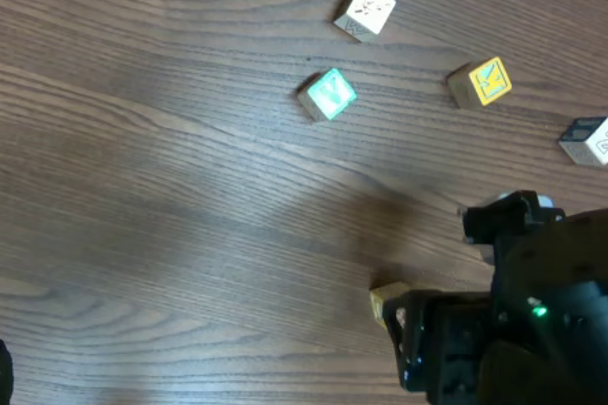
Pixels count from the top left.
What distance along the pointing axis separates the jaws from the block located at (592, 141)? 29.5 cm
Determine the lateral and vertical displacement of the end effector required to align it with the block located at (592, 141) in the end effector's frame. right: 30.3 cm, down: 4.5 cm
